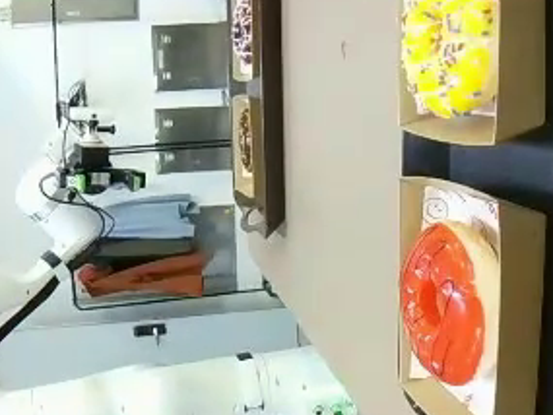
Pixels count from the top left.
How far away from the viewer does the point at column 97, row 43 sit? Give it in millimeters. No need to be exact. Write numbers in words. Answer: Four thousand two hundred forty-four millimetres
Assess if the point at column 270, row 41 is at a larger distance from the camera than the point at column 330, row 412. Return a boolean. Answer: False
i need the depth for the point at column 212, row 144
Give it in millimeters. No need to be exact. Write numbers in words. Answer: Four thousand four hundred millimetres
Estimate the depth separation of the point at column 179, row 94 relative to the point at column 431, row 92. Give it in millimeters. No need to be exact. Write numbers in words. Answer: Three thousand nine hundred seventy millimetres
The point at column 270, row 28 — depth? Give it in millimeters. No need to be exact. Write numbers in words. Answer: Nine hundred millimetres
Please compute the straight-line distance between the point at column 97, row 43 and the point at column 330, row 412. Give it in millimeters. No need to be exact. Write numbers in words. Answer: Three thousand six hundred twenty millimetres
